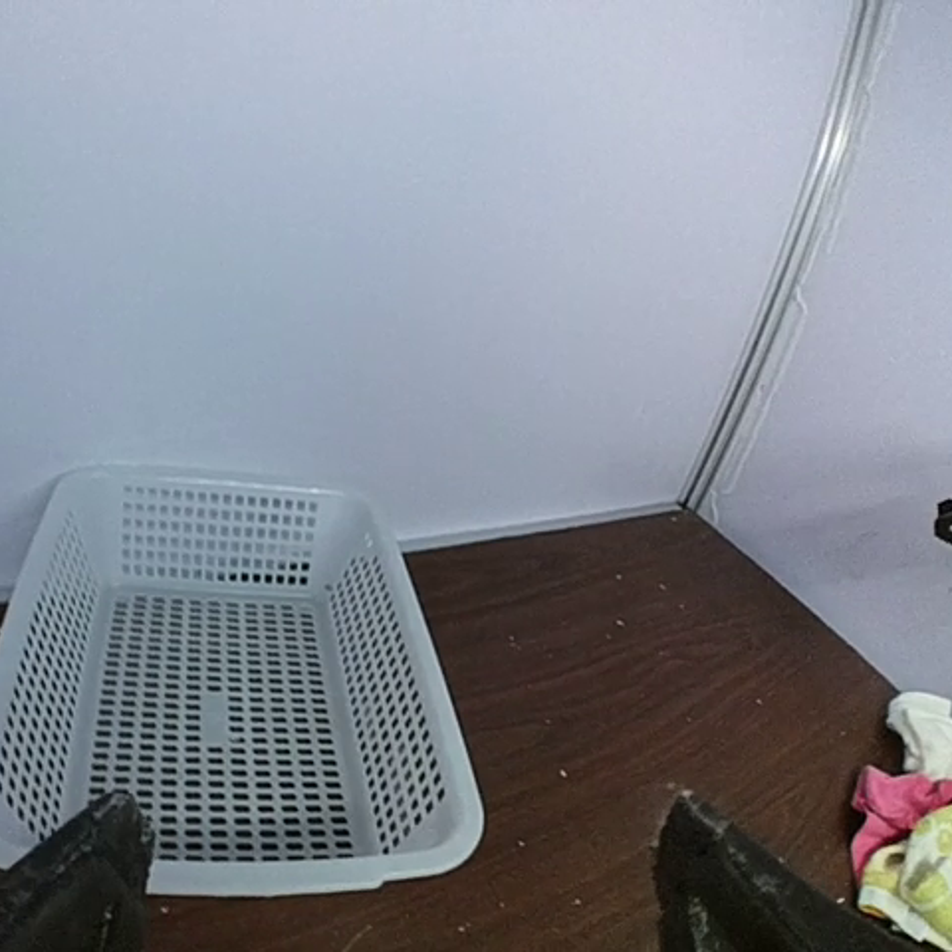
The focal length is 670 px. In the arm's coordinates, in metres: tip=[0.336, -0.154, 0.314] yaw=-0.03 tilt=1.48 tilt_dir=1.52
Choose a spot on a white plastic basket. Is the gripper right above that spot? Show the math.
White plastic basket: at (215, 649)
Spot straight below the gripper: below the picture
Gap right in the picture ≈ -0.087 m
Gap up in the picture ≈ 0.325 m
Picture right, in the arm's axes = (cos(yaw), sin(yaw)) = (cos(-0.03), sin(-0.03)) = (1.000, -0.030)
Picture up, in the arm's axes = (-sin(yaw), cos(yaw)) = (0.030, 1.000)
Move = gap right × picture right + gap up × picture up = -0.087 × (1.000, -0.030) + 0.325 × (0.030, 1.000) = (-0.077, 0.328) m
New position = tip + move = (0.336, -0.154) + (-0.077, 0.328) = (0.259, 0.174) m
Distance to move = √((-0.077)² + 0.328²) = 0.337 m
Lined up (within 0.02 m)? 0.337 ≥ 0.02, so no
